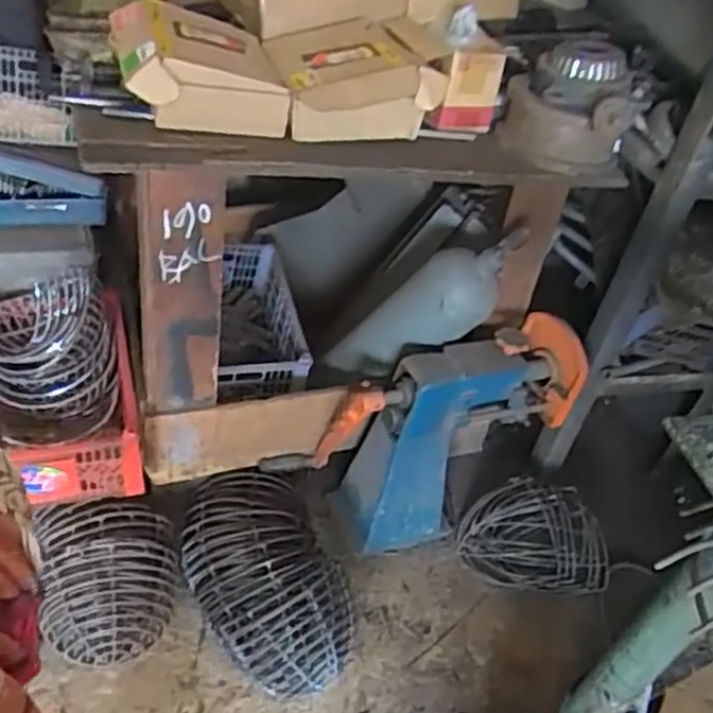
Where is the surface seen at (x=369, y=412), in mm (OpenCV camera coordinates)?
(24, 101, 1372)

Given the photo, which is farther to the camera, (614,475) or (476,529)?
(614,475)

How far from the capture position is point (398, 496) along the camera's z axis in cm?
147.3

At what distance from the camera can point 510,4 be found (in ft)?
6.21

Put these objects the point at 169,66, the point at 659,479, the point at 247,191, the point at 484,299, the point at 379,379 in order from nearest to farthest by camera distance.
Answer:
the point at 169,66 < the point at 484,299 < the point at 379,379 < the point at 659,479 < the point at 247,191

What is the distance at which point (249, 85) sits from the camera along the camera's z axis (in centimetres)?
114.7

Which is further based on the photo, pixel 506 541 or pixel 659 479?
pixel 659 479

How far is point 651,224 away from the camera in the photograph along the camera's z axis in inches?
51.56

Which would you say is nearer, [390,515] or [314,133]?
[314,133]

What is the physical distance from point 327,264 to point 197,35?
3.121 feet

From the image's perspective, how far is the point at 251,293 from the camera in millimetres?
1873

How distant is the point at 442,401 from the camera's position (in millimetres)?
1375

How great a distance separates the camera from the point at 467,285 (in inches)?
54.17

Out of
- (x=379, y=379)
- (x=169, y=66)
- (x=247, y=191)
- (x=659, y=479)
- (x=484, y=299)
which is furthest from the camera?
(x=247, y=191)

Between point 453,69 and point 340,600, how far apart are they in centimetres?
96.8

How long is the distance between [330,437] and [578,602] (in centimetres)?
59.8

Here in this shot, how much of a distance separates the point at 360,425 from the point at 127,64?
0.71 meters

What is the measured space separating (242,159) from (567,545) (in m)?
0.97

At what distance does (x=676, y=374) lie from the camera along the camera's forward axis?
1.56 m

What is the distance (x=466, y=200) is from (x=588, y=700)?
1.05m

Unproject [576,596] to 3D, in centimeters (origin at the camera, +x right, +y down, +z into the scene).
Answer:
(43.8, 47.9, 151.0)

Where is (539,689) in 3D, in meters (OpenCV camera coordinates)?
(0.325, 0.590, 1.346)

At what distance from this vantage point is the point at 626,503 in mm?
1825
